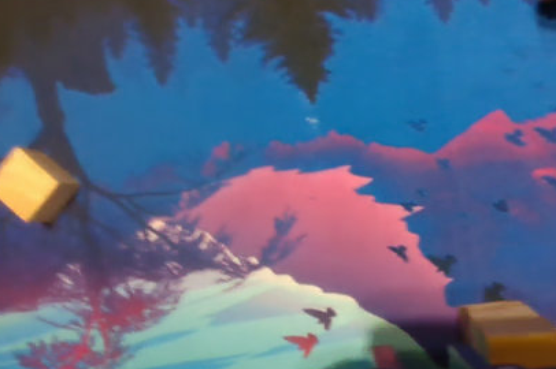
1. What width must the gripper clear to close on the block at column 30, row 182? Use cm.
about 4.1 centimeters
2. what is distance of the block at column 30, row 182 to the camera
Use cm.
about 34.8 centimeters
